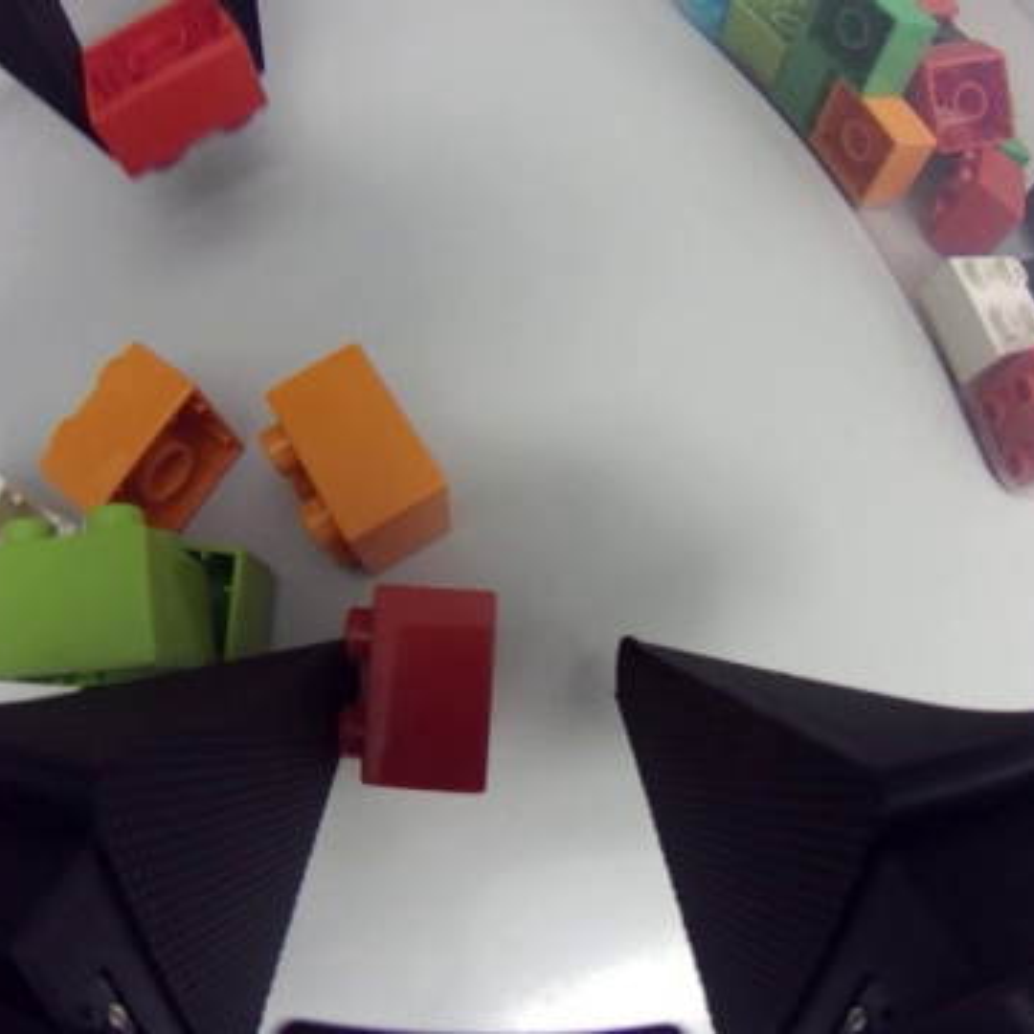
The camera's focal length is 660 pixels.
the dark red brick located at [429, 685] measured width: 2.0 cm
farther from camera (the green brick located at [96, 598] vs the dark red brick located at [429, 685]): The dark red brick
